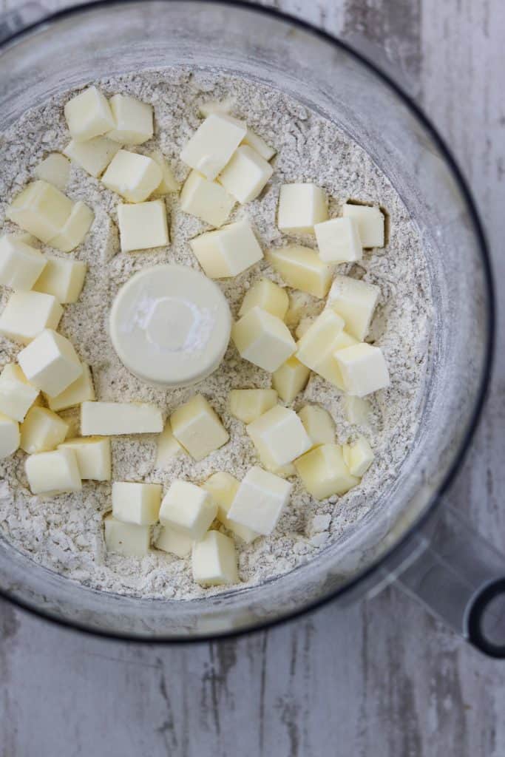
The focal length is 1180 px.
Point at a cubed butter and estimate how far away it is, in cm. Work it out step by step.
Location: (120, 418)
Edges: (81, 418), (162, 418)
Apparent span = 162 - 81 = 81 px
Actual span ≈ 2.8 cm
Distance = focal length × actual span / apparent span = 1180 × 2.8 / 81 = 40.8 cm
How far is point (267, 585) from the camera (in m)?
0.41
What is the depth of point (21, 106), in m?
0.42
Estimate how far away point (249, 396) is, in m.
0.41
